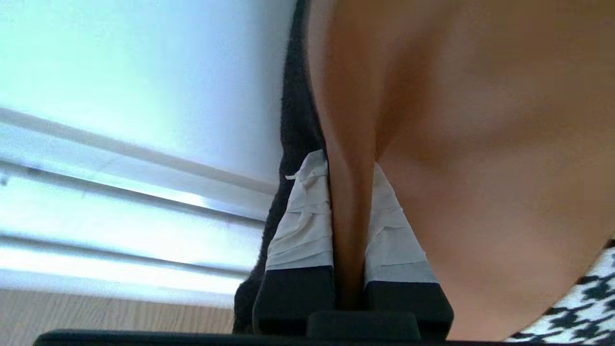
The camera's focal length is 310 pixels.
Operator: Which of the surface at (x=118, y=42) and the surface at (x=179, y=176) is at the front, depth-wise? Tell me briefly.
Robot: I'd say the surface at (x=118, y=42).
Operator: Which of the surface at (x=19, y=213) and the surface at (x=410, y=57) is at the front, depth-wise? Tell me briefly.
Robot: I'd say the surface at (x=410, y=57).
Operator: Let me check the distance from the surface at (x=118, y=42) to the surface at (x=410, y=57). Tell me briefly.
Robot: Around 15.1 centimeters, point to point.
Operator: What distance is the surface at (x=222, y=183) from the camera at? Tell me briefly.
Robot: That's 20.8 centimeters.
